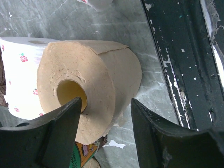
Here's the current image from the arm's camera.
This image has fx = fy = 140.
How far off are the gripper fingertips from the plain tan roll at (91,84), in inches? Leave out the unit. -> 1.3
